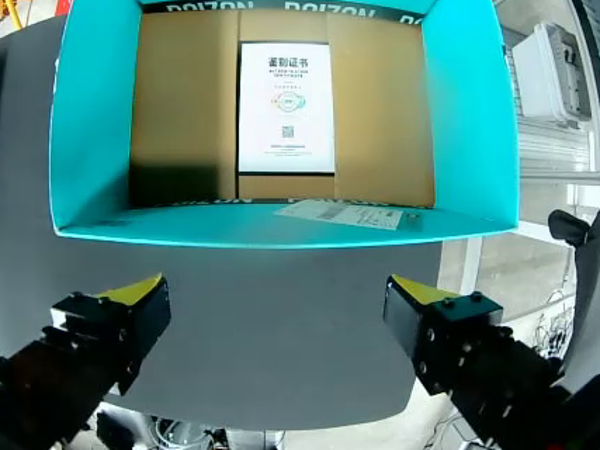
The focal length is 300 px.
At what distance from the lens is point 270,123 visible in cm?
33.3

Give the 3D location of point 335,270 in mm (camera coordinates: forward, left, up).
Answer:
(370, -44, -58)

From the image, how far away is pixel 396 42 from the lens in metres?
0.322

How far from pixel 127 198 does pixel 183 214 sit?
0.342 ft

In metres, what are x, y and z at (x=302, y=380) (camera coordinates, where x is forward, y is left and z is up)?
(0.399, -0.008, -0.233)

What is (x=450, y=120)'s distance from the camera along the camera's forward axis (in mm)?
305

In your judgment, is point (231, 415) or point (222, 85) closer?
point (222, 85)

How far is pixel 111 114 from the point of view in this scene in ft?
0.860

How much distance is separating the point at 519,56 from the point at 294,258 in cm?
141.3

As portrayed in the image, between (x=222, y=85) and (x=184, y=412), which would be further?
(x=184, y=412)

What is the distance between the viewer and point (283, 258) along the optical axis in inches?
14.24

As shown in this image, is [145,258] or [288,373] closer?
[145,258]

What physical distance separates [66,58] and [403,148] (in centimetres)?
38.3

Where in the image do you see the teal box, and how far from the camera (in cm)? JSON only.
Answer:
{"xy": [92, 97], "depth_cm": 21.8}

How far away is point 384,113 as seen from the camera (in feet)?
1.112

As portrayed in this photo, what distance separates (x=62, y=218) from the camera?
19.3cm

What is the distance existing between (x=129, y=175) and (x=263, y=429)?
45.0 centimetres

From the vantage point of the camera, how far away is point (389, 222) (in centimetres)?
26.0
